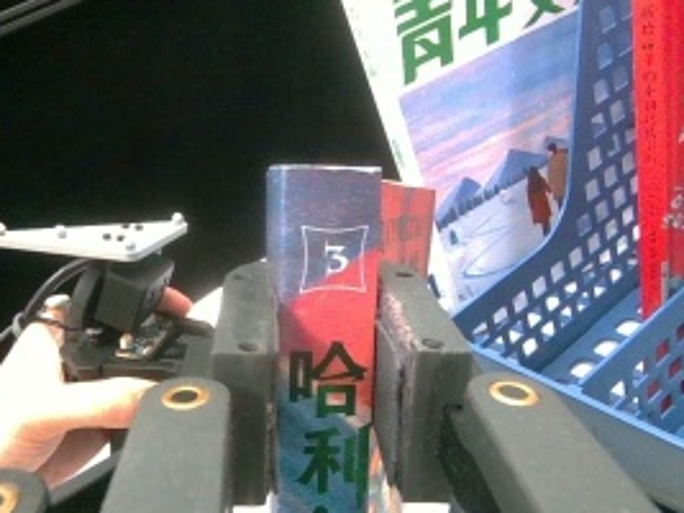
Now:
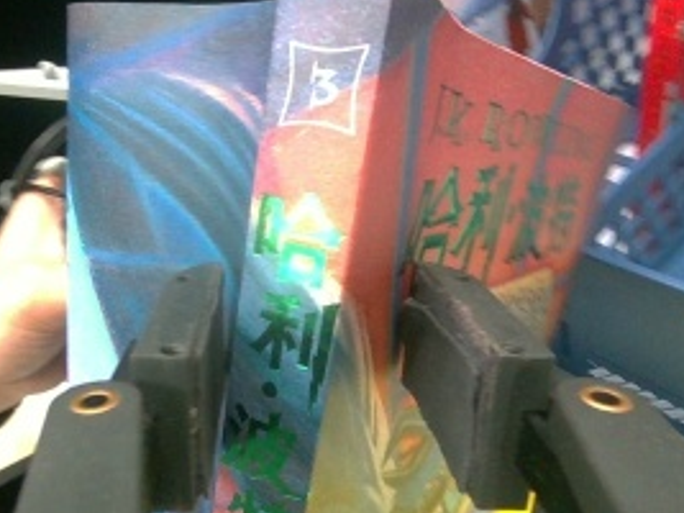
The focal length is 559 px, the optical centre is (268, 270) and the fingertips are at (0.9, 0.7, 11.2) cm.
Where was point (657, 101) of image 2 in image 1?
[655, 277]
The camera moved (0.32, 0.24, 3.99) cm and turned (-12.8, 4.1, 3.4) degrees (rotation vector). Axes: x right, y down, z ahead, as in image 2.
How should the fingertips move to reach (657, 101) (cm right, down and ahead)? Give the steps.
In image 1: (655, 277)
Lens distortion: small
Corrected for the turn = (655, 277) rotated by (12.8, -4.1, -3.4) degrees = (604, 131)
Disparity in x = 604 - 657 = -53 px
Pixels from centre = 604 - 268 = 336 px
Depth = (focal length * move right - pixels from centre * move ahead) / disparity = (559 * 0.32 - 336 * 3.99) / (-53) = (178.88 - 1340.64) / (-53) = -1161.76 / (-53) = 21.9 cm
Right of the camera: about 15.4 cm
Down from the camera: about -6.7 cm
From the fingertips = (right, down, depth) - fingertips = (15.4, -6.7, 21.9) - (0.9, 0.7, 11.2) = (14.5, -7.4, 10.7) cm
If I closed now, would that point be between the fingertips? no
